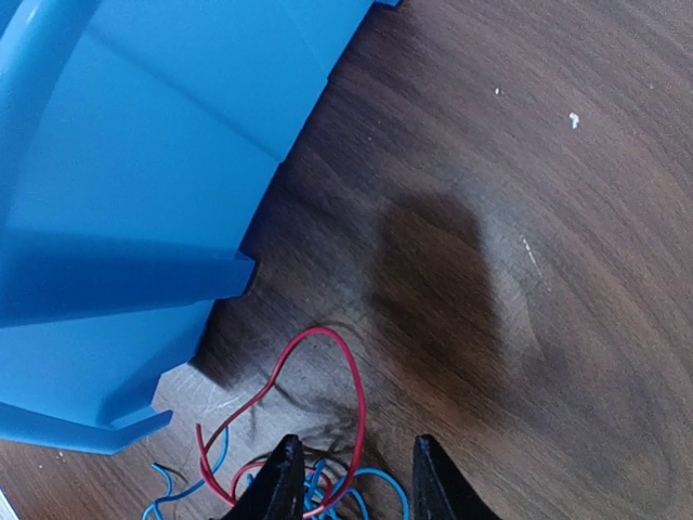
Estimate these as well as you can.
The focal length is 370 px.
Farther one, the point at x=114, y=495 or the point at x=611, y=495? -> The point at x=114, y=495
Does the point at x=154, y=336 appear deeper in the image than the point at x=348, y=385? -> No
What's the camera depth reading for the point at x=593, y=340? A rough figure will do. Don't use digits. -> One hundred fourteen millimetres
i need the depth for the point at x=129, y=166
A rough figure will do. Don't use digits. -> Sixty-nine millimetres
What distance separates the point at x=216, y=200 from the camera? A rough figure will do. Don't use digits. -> One hundred ten millimetres
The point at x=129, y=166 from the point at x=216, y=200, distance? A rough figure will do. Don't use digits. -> Forty-one millimetres
